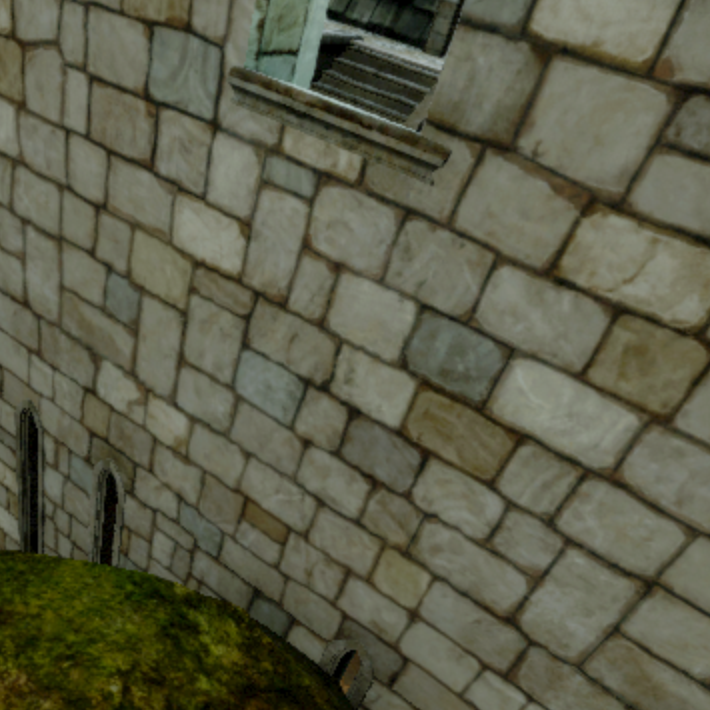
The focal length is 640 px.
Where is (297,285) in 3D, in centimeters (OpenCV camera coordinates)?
(-32, -35, 335)

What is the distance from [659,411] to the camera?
2712 mm

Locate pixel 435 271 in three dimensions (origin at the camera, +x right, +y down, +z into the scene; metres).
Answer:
(0.34, -0.36, 2.98)

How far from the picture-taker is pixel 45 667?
8.86 ft

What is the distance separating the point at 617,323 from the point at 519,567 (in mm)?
1329

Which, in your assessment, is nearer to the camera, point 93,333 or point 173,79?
point 173,79

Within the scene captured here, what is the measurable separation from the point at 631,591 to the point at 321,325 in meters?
1.93

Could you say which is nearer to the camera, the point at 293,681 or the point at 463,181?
the point at 463,181

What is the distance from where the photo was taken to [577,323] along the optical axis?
2759 millimetres

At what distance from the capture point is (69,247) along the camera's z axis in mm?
4107

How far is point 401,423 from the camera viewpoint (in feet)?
10.9

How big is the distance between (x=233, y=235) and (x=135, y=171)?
29.2 inches

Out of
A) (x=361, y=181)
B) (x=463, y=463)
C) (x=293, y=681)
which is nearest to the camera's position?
(x=361, y=181)

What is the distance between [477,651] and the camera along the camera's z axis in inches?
140

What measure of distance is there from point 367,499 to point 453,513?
499 mm

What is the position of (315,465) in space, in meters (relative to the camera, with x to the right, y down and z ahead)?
(-0.25, 0.66, 3.70)

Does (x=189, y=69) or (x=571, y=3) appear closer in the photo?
(x=571, y=3)

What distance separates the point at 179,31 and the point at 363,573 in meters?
3.09

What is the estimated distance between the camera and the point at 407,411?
3.29 m

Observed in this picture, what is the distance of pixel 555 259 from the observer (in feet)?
8.93

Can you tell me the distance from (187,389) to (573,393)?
2.31m

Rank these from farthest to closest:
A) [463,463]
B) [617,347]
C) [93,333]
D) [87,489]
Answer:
[87,489] > [93,333] > [463,463] > [617,347]

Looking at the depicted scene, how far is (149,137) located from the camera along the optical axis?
138 inches
